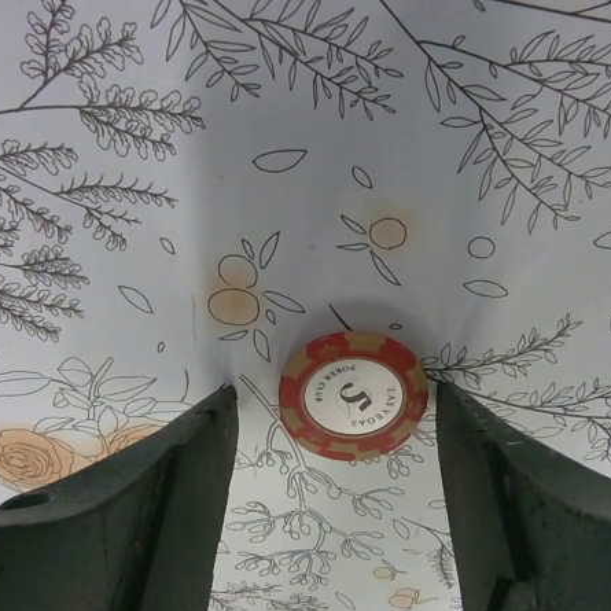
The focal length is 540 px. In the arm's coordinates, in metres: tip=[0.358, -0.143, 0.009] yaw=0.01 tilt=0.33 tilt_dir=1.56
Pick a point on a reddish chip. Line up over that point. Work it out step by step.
Reddish chip: at (353, 390)
Spot straight below the gripper: (334, 402)
Offset right in the image ≈ 0.005 m
Offset up in the image ≈ 0.008 m
Image right, in the arm's axes = (cos(yaw), sin(yaw)) = (cos(0.01), sin(0.01)) = (1.000, 0.010)
Image up, in the arm's axes = (-sin(yaw), cos(yaw)) = (-0.010, 1.000)
Move = offset right * image right + offset up * image up = 0.005 * (1.000, 0.010) + 0.008 * (-0.010, 1.000) = (0.005, 0.008) m
Goal = tip + move = (0.358, -0.143) + (0.005, 0.008) = (0.363, -0.135) m
Distance to move = sqrt(0.005^2 + 0.008^2) = 0.009 m
Lined up before moving (within 0.02 m)? 0.009 < 0.02, so yes
